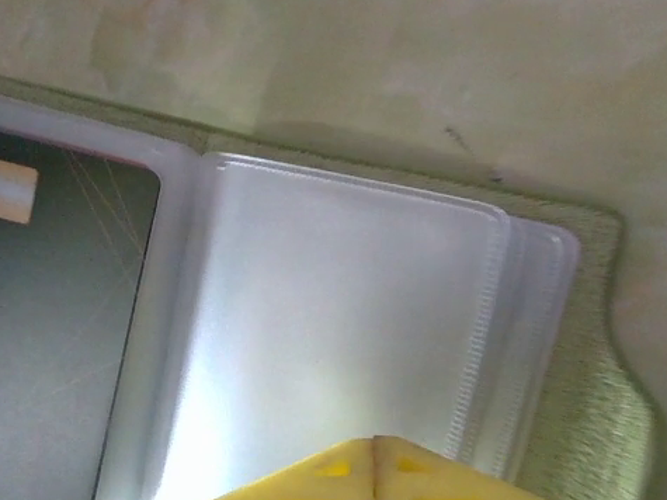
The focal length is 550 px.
From the lens, the black rectangular card at (23,336) is about 11.2 cm away.
From the lens, the surface at (364,202) is about 10.1 cm away.
In camera coordinates, the surface at (274,13) has a depth of 11.9 cm.
